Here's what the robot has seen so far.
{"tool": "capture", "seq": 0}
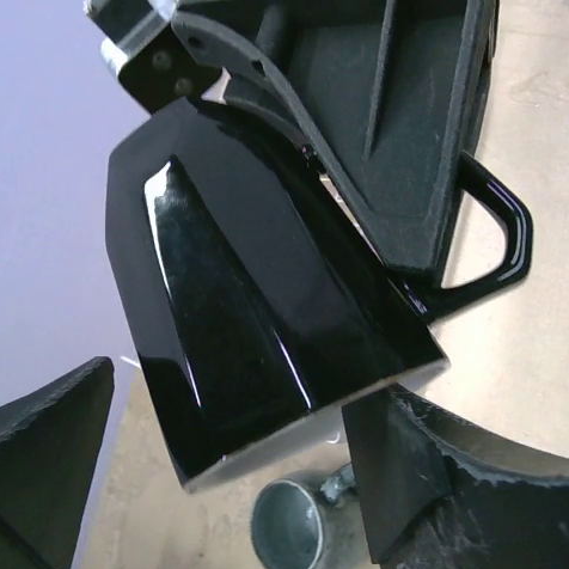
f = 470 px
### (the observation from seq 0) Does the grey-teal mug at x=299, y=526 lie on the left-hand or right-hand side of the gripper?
Right

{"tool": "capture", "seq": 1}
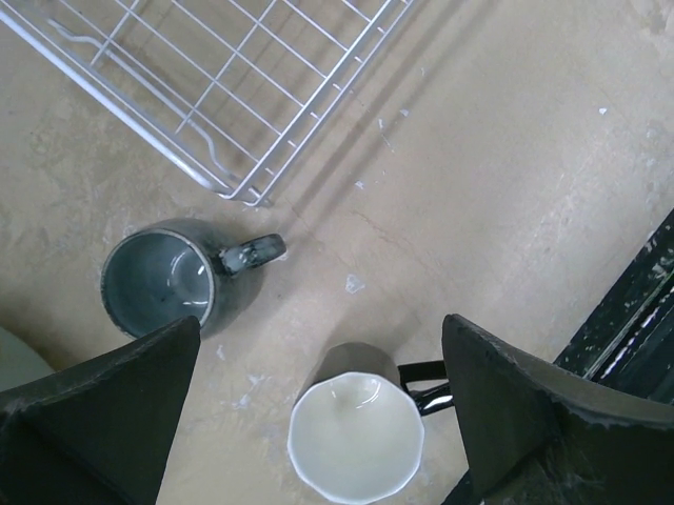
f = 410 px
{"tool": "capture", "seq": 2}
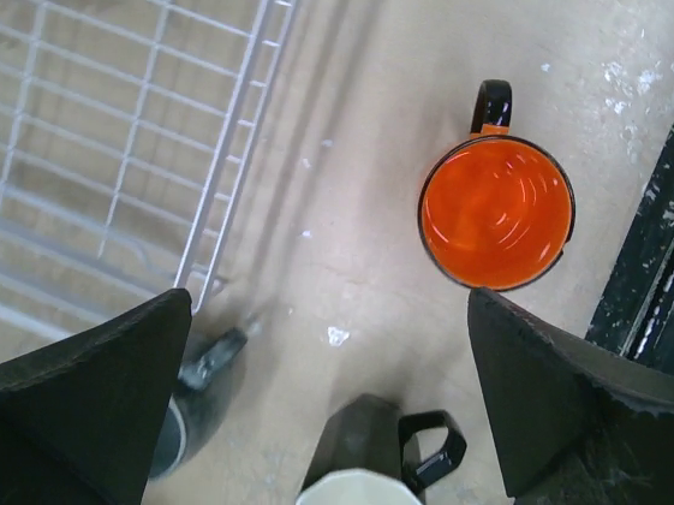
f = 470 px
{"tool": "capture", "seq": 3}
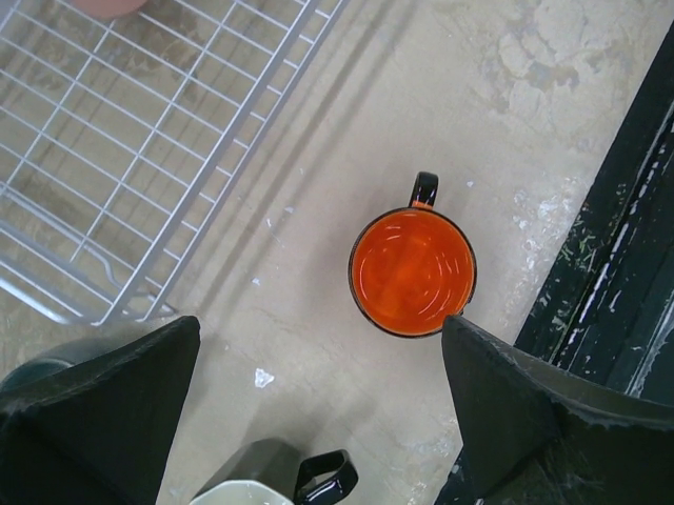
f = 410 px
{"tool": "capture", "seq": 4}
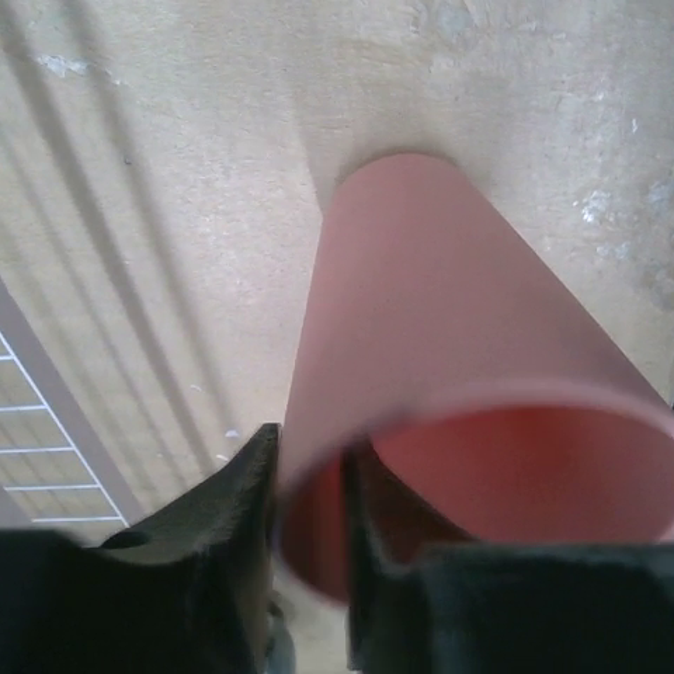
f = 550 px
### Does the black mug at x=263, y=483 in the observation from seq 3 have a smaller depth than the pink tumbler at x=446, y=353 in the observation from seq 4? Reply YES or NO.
NO

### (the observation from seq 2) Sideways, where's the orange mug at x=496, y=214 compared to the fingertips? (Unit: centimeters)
Right by 11.3 cm

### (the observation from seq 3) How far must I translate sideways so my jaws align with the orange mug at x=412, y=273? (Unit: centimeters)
Right by 7.0 cm

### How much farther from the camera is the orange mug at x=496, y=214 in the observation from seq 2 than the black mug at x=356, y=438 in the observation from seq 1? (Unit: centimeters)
7.3 cm

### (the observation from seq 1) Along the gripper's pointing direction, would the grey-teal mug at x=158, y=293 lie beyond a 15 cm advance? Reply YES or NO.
NO

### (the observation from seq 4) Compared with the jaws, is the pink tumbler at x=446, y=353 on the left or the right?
Right

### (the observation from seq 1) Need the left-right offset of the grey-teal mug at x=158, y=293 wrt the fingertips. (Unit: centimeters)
Left by 14.1 cm

